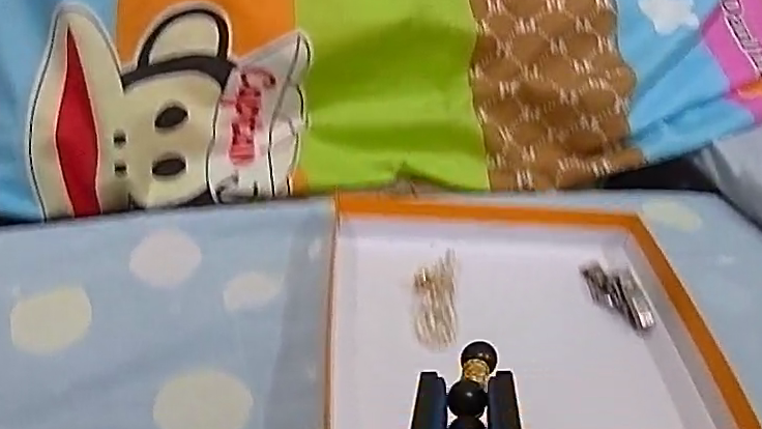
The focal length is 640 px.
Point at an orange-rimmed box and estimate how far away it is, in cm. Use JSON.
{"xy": [657, 413], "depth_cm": 32.2}
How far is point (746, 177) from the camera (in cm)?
51.1
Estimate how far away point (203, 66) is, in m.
0.417
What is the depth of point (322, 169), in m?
0.461
